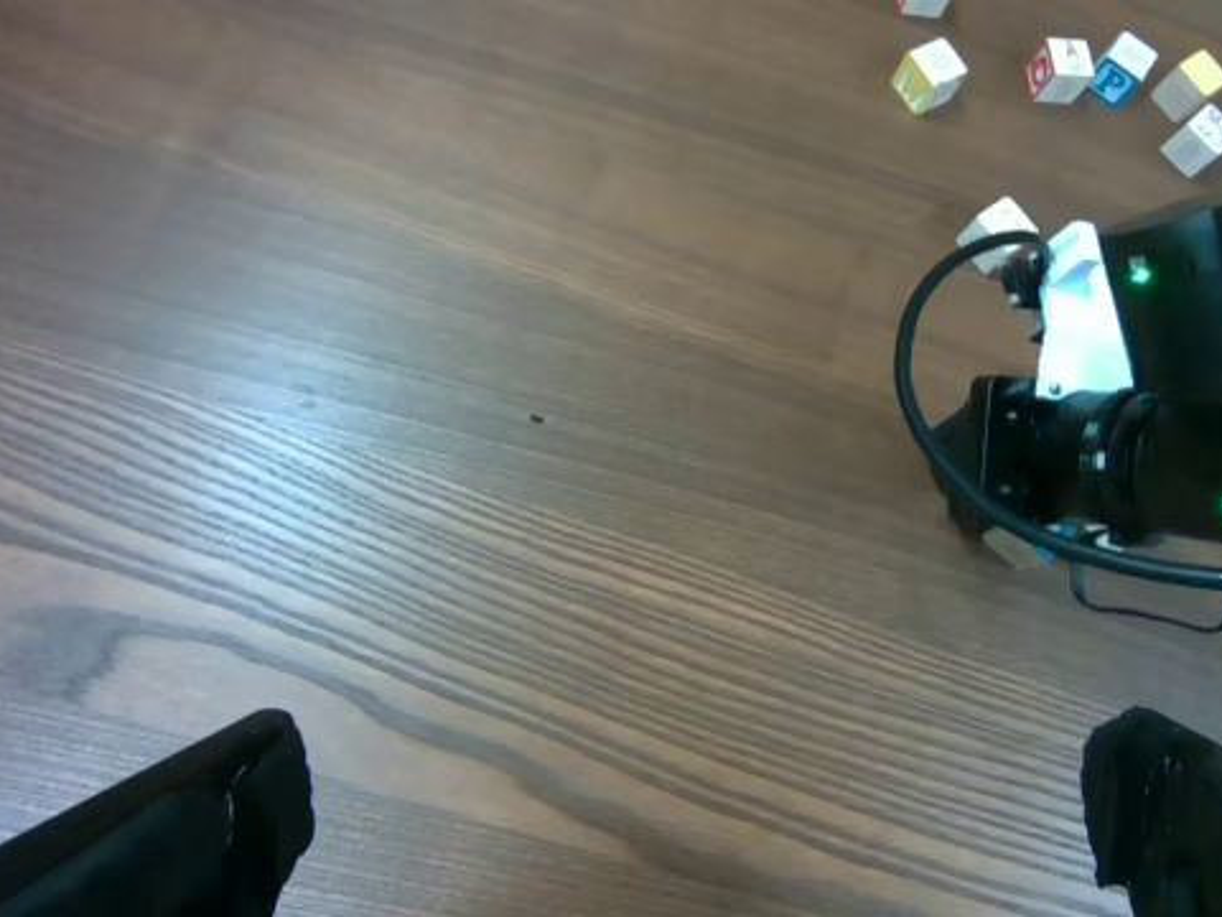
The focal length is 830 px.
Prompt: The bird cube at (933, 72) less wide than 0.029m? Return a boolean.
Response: False

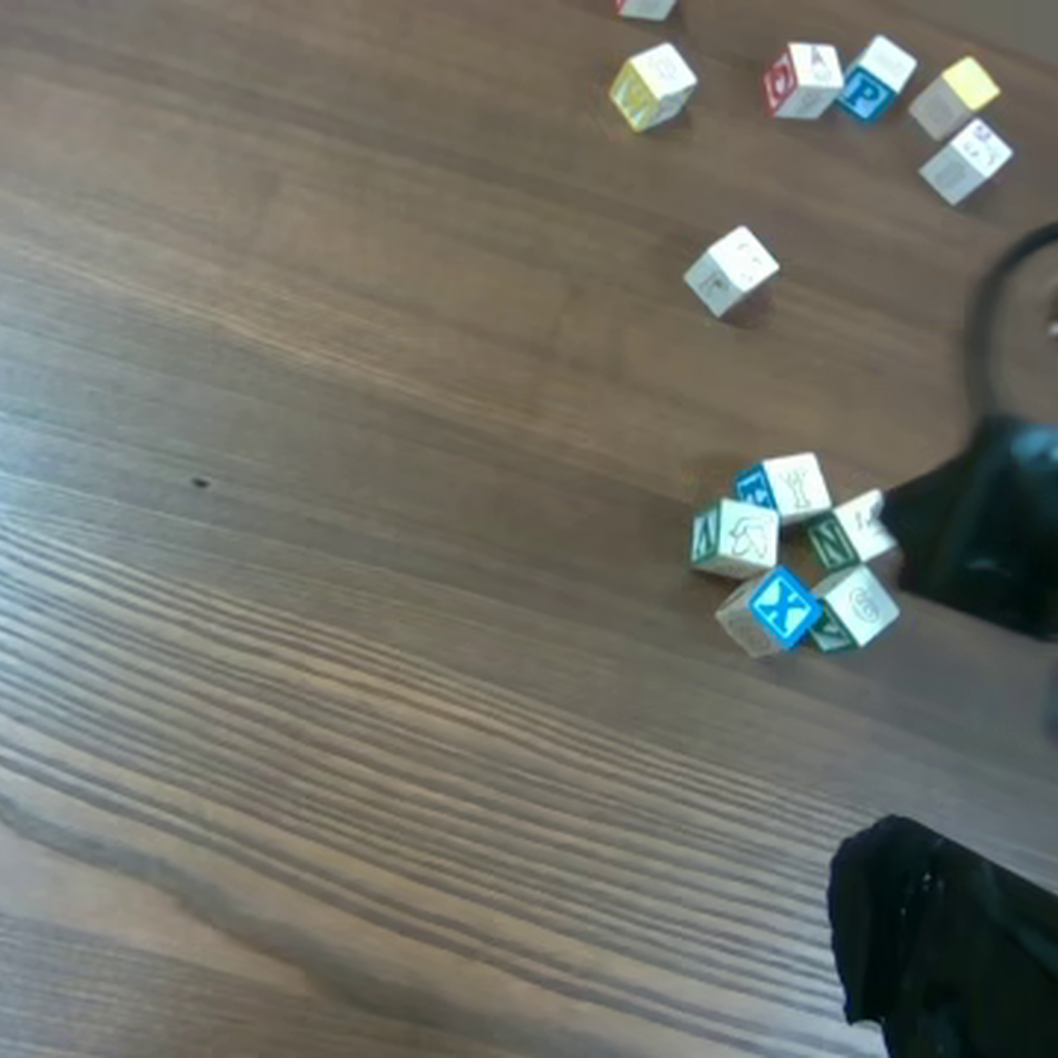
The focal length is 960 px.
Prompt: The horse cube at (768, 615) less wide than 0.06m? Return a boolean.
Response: True

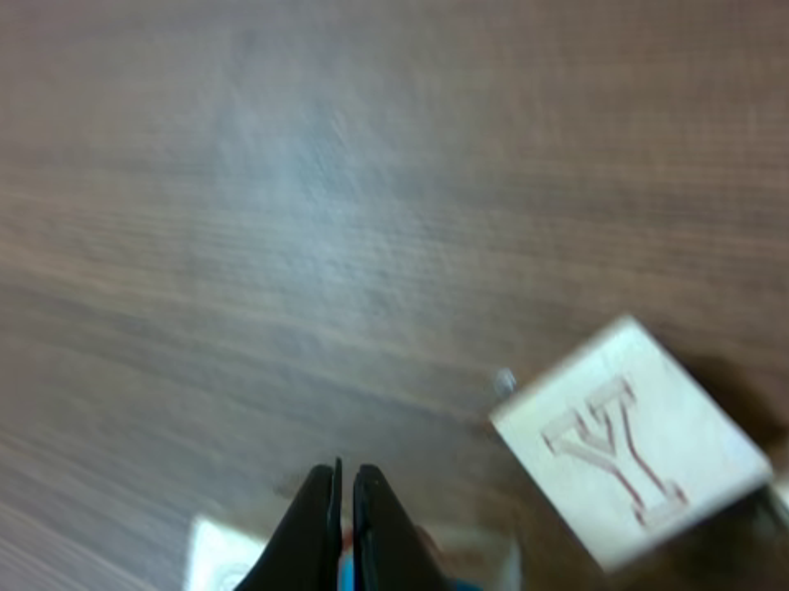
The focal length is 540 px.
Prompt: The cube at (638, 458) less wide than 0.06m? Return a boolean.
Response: True

